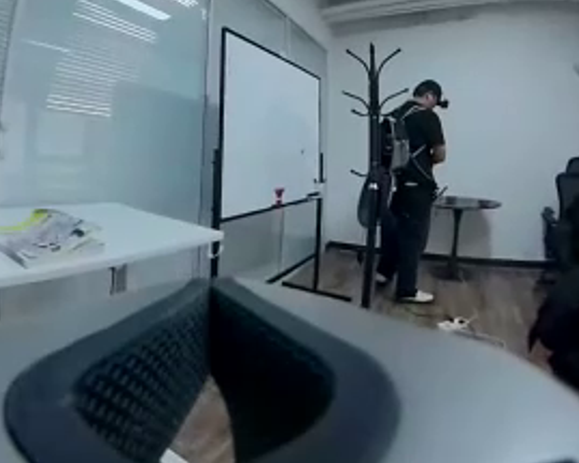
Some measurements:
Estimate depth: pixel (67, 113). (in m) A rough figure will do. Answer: 0.97 m
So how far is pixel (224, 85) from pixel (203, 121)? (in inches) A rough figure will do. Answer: 18 in
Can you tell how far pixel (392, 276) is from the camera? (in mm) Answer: 2988 mm
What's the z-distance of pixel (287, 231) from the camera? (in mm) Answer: 2842 mm
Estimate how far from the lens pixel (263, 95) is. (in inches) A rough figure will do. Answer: 61 in
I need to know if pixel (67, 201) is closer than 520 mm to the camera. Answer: no
